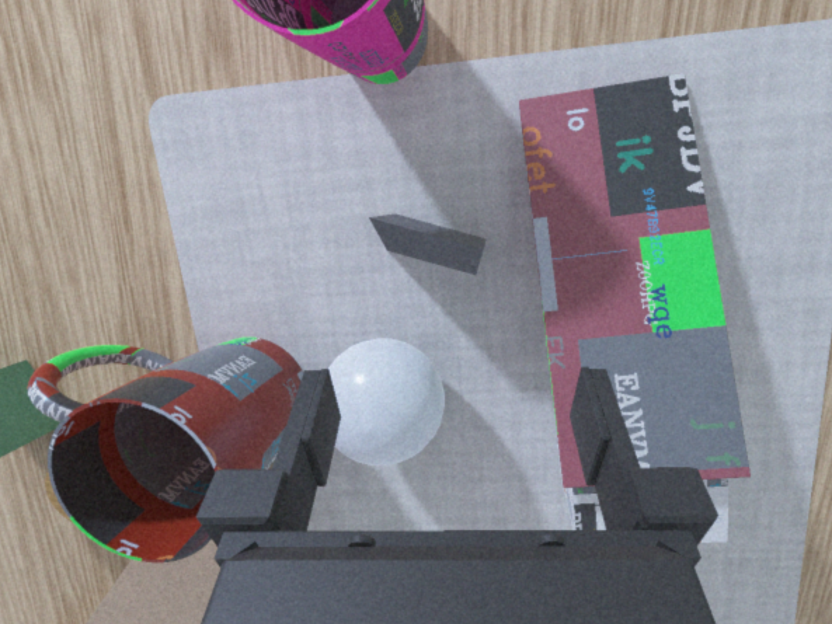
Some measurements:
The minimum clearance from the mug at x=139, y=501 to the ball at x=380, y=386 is 18mm.
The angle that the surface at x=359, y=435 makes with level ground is 9°.
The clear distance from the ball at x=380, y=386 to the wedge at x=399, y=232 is 45mm.
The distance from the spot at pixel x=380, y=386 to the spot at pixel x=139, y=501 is 128mm.
